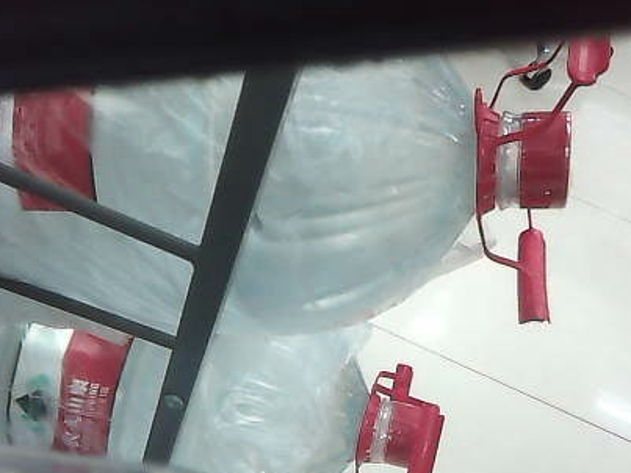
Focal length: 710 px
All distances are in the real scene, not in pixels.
Input: What's the length of the vector from point (x=606, y=454) to point (x=453, y=79)?
Output: 842 millimeters
Input: Quick one: point (x=606, y=454) or point (x=418, y=107), which is farther out from the camera?
Output: Point (x=606, y=454)
Input: Point (x=453, y=79) is how far from the camera?
Output: 450 millimeters
Input: For this image, determine the depth of point (x=612, y=259).
Output: 1428 millimeters
Input: What's the camera's distance to point (x=22, y=282)?
Output: 500 millimeters
Input: point (x=357, y=381) further than 1000 millimeters from cam
Output: No
Input: Give the depth of point (x=421, y=278) relative to the camera.
Output: 469 millimeters
Input: Distance from point (x=22, y=282) to point (x=357, y=381)?
Output: 331 millimeters
